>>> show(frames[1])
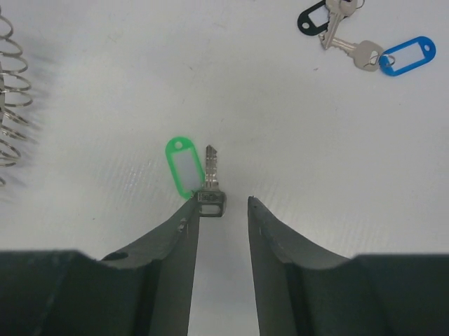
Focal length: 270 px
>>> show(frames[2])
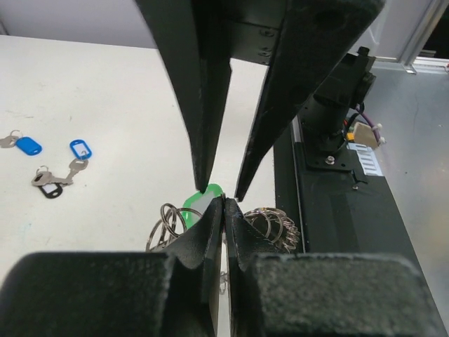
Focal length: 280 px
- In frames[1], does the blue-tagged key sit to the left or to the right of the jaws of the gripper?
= right
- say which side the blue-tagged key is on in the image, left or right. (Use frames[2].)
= left
